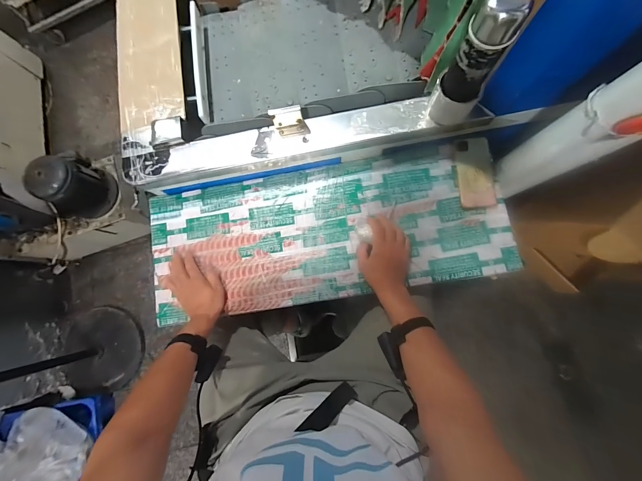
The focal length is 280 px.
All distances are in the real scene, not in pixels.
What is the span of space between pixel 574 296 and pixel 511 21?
1145 mm

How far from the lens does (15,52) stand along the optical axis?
1.440 meters

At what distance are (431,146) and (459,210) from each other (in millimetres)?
167

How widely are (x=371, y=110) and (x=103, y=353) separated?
1.659m

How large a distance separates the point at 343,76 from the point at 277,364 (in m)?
0.700

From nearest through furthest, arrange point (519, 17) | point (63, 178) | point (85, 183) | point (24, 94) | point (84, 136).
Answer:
1. point (519, 17)
2. point (63, 178)
3. point (85, 183)
4. point (24, 94)
5. point (84, 136)

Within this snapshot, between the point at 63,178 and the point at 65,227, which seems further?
the point at 65,227

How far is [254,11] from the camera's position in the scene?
73.8 cm

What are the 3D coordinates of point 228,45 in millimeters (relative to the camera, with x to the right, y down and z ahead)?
(-246, -518, 737)

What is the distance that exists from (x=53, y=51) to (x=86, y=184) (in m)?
1.102

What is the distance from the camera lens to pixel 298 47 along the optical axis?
70.0cm

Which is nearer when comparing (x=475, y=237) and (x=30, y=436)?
(x=475, y=237)

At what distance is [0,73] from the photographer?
1389 millimetres

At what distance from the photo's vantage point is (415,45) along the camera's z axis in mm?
648

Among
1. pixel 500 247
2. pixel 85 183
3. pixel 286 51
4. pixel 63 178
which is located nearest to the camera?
pixel 500 247

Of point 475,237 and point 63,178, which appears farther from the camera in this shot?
point 63,178

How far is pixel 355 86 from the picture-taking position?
2.162ft

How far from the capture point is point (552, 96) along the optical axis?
52.0 cm

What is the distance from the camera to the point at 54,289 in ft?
4.617

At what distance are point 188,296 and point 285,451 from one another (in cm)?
40.4

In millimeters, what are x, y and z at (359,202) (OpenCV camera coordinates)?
(91, -91, 657)

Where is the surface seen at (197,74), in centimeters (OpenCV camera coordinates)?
(-29.8, -40.0, 67.0)

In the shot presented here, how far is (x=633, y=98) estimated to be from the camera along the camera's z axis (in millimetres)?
369
